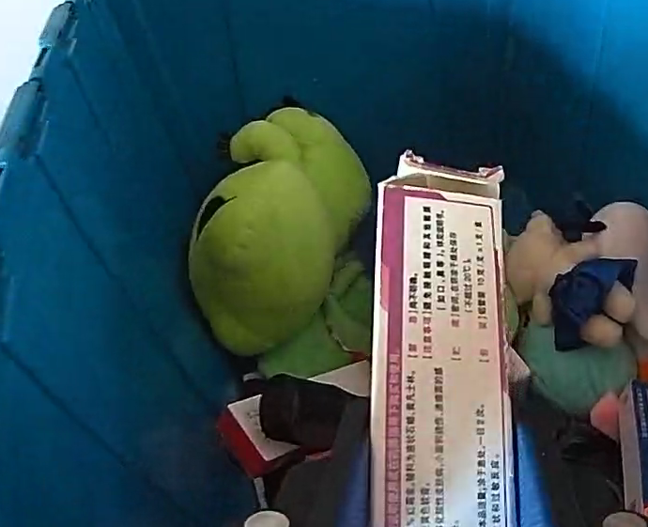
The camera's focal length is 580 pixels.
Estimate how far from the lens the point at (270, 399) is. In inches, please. Depth: 12.0 in.
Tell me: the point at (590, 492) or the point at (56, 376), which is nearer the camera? It's the point at (590, 492).
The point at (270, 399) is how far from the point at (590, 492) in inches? I'd say 9.3 in.
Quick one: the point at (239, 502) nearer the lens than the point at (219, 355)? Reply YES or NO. YES
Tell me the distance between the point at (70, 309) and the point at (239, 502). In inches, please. Estimated: 6.4 in.
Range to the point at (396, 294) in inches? Somewhere near 4.6 in.
